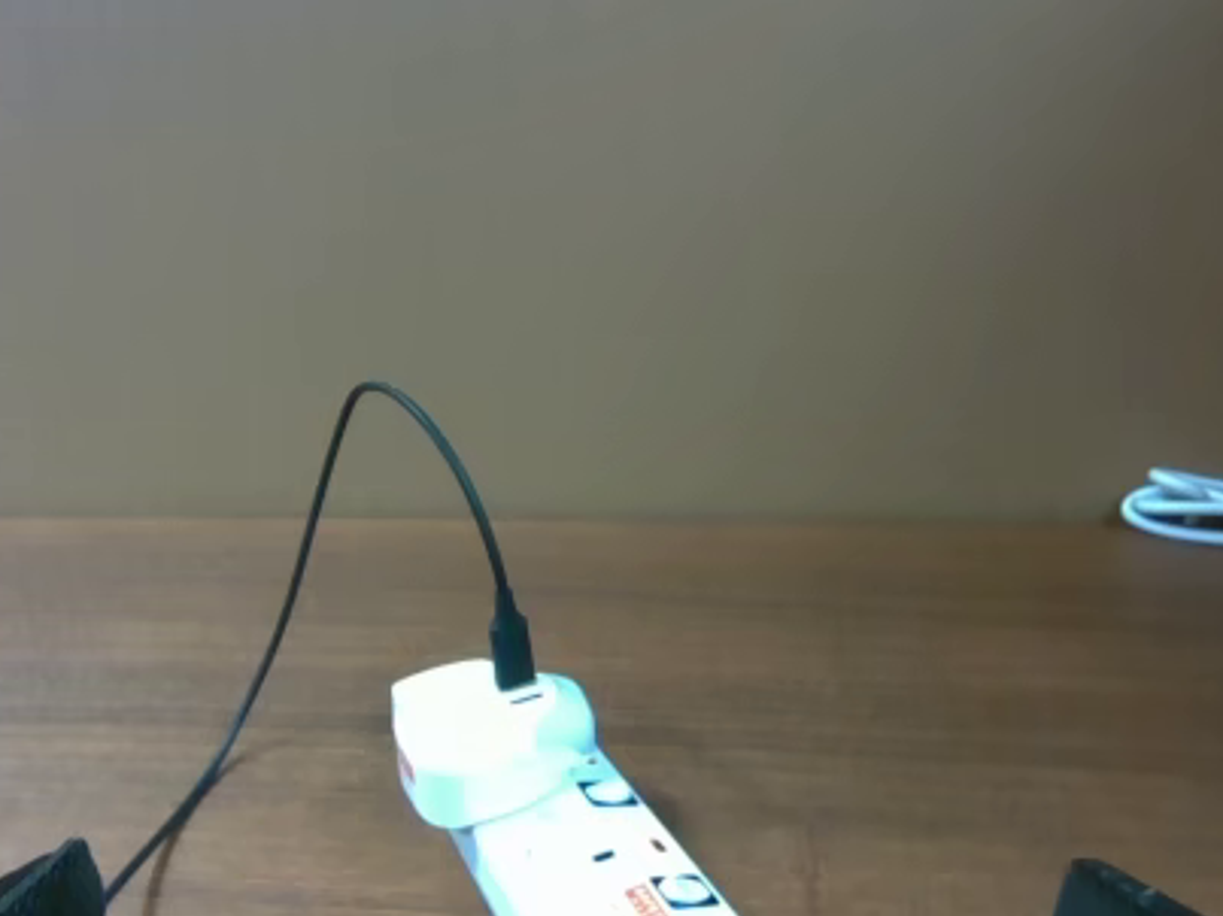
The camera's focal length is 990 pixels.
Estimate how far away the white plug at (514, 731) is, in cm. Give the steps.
True size ≈ 6.9 cm
Endpoints: (397, 761), (589, 713)
Apparent size = √((589 − 397)² + (761 − 713)²) = 198 px
Depth = focal length × true size ÷ apparent size = 990 × 6.9 ÷ 198 = 34.5 cm
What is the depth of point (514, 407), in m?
0.627
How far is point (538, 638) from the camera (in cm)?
50.9
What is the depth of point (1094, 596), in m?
0.540
